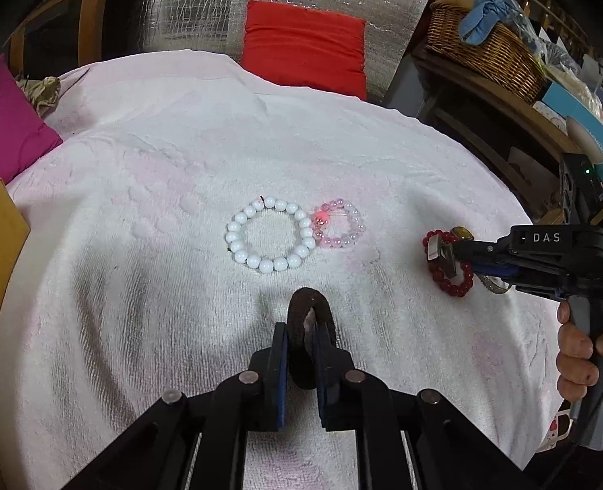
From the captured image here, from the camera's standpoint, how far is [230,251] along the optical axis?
160 mm

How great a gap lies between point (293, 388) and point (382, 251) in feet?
0.399

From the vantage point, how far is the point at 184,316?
121mm

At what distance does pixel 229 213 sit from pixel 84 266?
11.4 centimetres

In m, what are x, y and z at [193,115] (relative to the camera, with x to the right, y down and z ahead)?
(-0.148, -0.184, 0.289)

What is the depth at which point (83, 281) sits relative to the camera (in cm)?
10.9

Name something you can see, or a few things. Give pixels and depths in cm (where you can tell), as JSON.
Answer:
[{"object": "white textured towel", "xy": [145, 240], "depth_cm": 14.4}, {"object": "white bead bracelet", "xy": [270, 234]}, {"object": "red cushion", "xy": [304, 50]}, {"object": "magenta cushion", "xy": [4, 123]}, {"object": "smaller pink bead bracelet", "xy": [340, 224]}]

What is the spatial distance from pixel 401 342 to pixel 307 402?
7.1 centimetres

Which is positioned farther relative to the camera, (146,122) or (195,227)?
(146,122)

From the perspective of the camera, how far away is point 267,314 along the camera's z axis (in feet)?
0.445

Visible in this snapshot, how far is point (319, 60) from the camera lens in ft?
1.921

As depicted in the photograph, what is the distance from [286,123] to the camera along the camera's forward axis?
0.306 m

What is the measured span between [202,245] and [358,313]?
0.363 feet

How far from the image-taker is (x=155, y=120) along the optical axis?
274mm

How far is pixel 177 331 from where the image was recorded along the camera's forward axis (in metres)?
0.114

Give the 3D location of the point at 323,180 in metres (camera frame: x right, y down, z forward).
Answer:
(0.020, -0.059, 0.223)

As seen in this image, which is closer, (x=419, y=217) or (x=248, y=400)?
(x=248, y=400)

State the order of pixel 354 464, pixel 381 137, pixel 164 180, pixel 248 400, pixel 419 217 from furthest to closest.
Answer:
pixel 381 137
pixel 419 217
pixel 164 180
pixel 354 464
pixel 248 400
